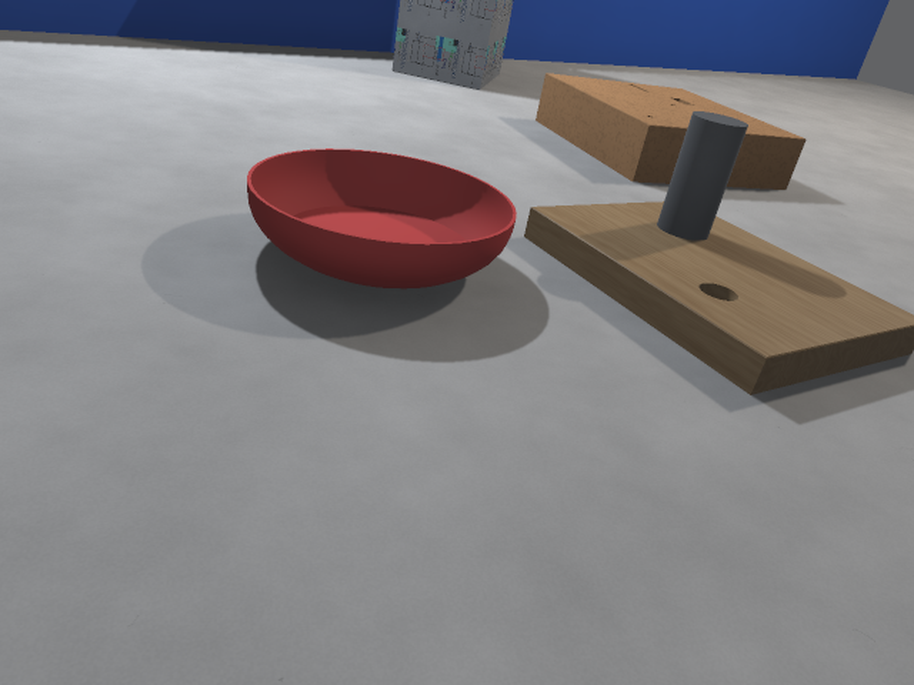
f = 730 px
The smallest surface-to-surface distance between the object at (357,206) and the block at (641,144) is 19.6 centimeters.
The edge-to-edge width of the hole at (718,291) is 1.7 centimeters.
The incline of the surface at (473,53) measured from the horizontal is 90°.
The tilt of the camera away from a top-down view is 61°.
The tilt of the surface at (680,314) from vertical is 1°.
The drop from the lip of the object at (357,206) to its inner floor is 2.4 centimeters.
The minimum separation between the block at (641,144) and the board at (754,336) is 8.5 centimeters.
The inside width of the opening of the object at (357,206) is 11.2 centimeters.
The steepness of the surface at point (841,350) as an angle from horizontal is 90°.
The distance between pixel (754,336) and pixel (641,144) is 25.8 centimeters.
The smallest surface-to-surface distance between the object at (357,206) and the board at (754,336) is 3.2 centimeters.
